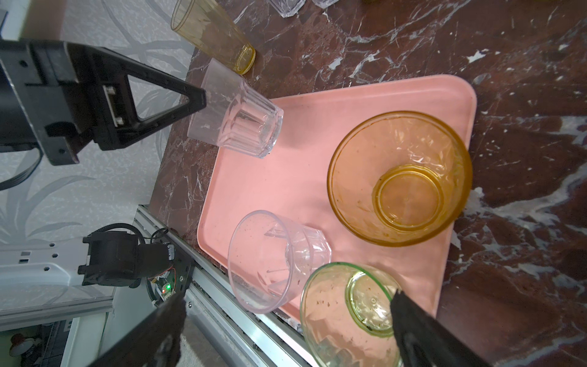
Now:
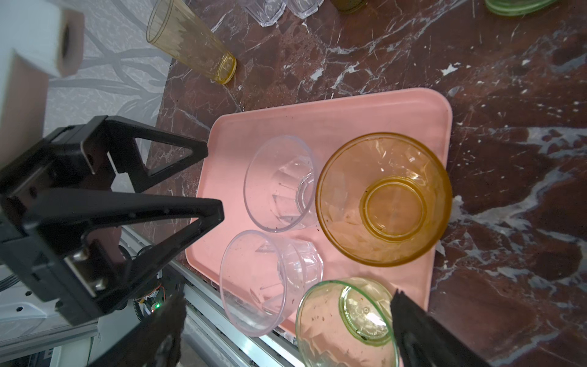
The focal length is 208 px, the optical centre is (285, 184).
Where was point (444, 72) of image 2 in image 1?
[470, 59]
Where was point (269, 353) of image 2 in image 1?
[274, 339]
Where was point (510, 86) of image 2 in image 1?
[544, 72]
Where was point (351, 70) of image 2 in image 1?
[371, 58]
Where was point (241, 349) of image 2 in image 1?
[245, 333]
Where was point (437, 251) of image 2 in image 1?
[453, 244]
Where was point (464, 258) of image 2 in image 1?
[481, 252]
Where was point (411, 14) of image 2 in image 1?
[437, 0]
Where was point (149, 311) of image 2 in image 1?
[160, 293]
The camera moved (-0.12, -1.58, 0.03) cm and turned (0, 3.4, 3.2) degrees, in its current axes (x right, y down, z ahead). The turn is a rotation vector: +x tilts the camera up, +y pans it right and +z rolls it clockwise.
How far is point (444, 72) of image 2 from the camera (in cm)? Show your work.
Same point in image 1: (470, 59)
Lens distortion: small, but non-square pixels can throw off triangulation
Estimated depth ≈ 20.8 cm
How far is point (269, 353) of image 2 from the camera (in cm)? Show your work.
Same point in image 1: (274, 339)
Lens distortion: small, but non-square pixels can throw off triangulation
Estimated depth ≈ 26.8 cm
